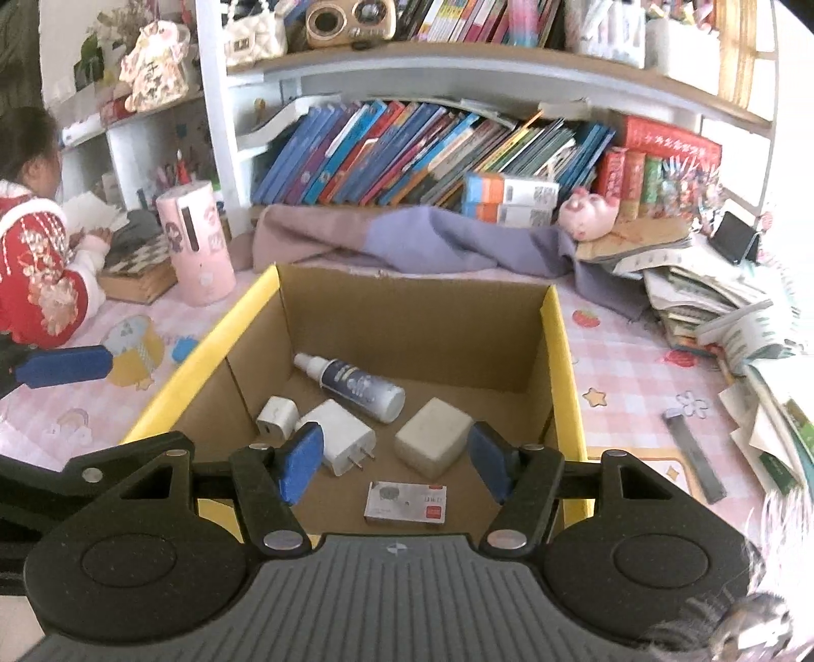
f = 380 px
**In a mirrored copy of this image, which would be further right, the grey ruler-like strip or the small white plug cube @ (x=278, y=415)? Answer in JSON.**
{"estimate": "the small white plug cube"}

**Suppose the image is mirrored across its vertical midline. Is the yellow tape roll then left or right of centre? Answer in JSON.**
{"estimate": "right"}

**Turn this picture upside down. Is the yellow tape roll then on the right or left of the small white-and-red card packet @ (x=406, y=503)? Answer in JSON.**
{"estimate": "right"}

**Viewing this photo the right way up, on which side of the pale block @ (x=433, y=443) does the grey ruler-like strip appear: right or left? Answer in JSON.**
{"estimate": "right"}

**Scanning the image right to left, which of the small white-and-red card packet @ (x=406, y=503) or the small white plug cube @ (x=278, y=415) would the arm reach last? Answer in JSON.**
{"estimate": "the small white plug cube"}

